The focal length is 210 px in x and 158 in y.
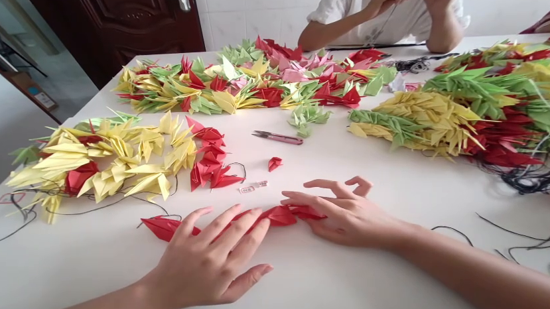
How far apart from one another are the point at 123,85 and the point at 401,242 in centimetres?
73.3

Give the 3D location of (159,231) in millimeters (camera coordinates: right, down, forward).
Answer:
(-148, 130, 241)

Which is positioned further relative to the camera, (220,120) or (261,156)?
(220,120)

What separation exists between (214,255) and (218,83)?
1.619 feet

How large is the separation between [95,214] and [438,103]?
22.87 inches

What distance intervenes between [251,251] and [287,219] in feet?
0.274

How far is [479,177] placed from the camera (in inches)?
15.35

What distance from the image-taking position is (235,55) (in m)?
0.756

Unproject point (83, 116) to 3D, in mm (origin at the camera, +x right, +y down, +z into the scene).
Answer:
(-504, -133, 493)

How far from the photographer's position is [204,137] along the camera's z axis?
0.386 metres

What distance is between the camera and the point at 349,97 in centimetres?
52.6

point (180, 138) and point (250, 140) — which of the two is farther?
point (250, 140)

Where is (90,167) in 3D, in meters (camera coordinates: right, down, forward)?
(-0.327, 0.029, 0.327)

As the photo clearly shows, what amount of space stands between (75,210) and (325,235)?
370mm

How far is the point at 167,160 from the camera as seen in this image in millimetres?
341

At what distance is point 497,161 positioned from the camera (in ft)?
1.325

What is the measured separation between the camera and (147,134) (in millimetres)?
377

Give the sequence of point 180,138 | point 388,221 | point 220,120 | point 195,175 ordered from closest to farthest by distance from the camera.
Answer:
point 388,221, point 195,175, point 180,138, point 220,120

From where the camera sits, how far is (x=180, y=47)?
1.432 m

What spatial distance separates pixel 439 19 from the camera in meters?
0.711

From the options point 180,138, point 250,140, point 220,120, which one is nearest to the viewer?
point 180,138

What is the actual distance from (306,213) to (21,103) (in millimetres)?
1301
